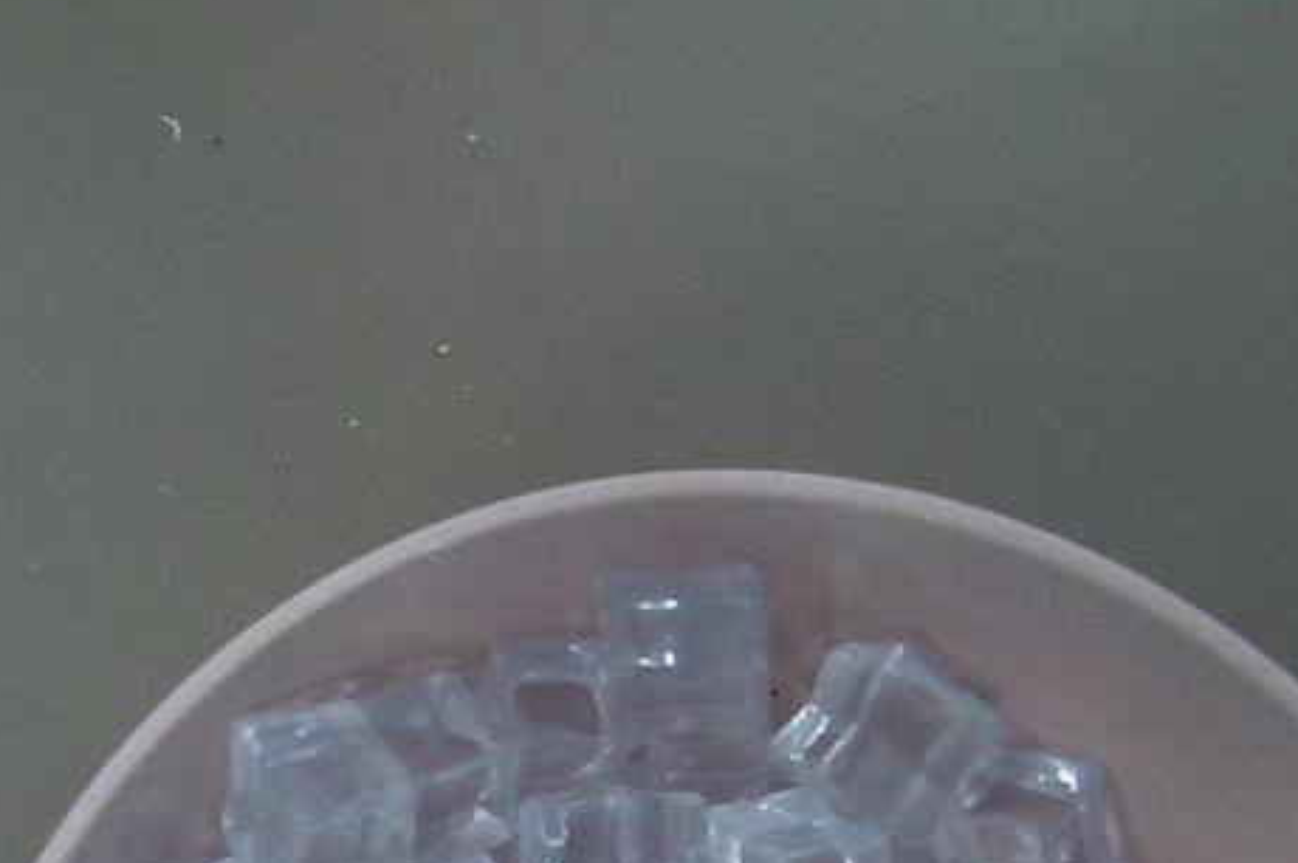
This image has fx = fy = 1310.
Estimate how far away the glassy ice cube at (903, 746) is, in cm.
18.2
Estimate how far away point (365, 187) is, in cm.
29.2
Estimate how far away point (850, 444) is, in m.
0.268
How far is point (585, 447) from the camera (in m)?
0.274
